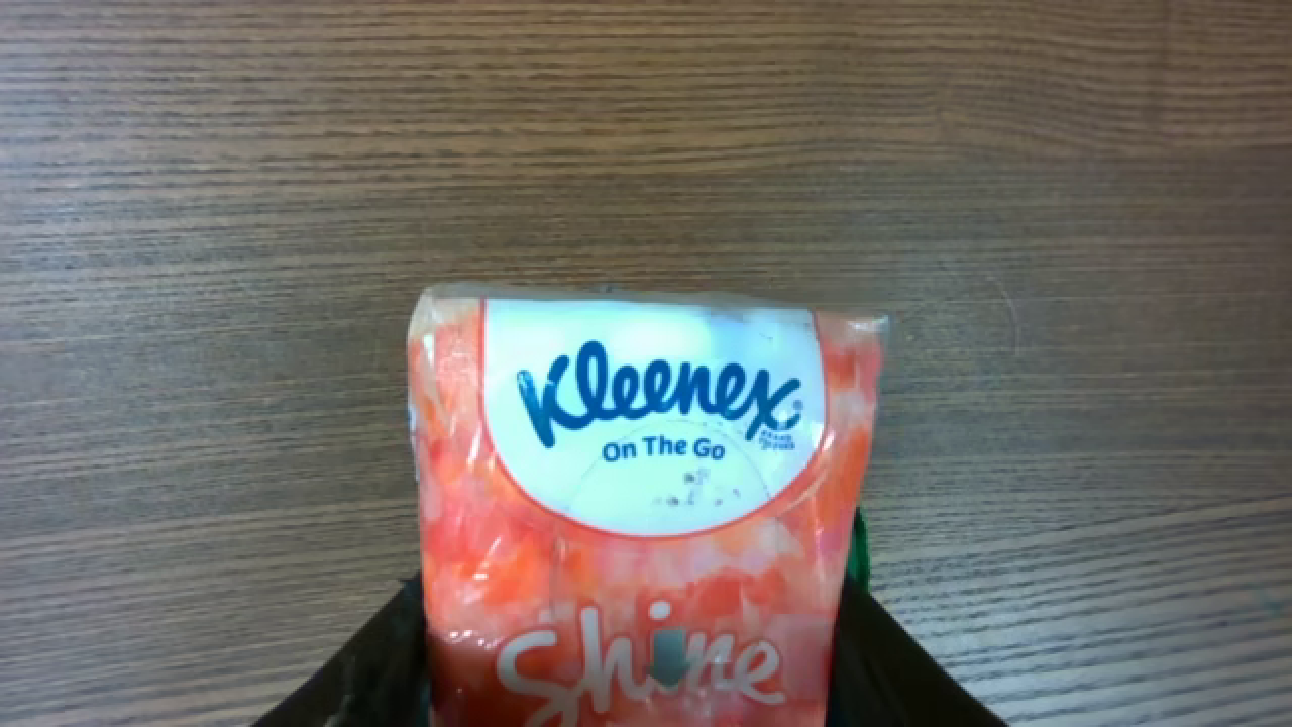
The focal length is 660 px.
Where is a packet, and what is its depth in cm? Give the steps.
Pixel: (642, 425)
Edge pixels: (421, 504), (852, 524)
Size in the image = √((852 - 421)² + (524 - 504)²) = 431 px
Physical size ≈ 4.7 cm
Distance = focal length × physical size / size in the image = 660 × 4.7 / 431 = 7.2 cm
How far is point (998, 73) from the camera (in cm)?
19.3
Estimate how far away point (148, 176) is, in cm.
15.8
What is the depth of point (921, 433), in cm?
20.1
